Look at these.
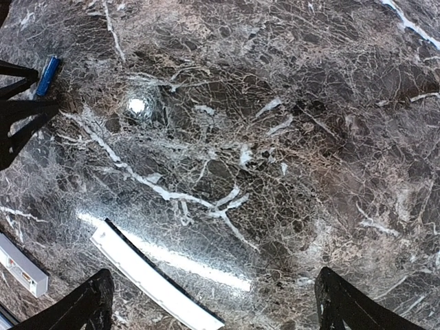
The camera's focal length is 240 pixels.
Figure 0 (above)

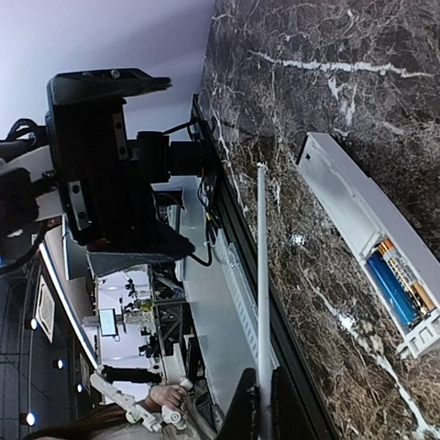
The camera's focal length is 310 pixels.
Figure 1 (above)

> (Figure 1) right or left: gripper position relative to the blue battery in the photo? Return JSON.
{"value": "left"}
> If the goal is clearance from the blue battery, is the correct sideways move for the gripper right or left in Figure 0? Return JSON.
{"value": "right"}
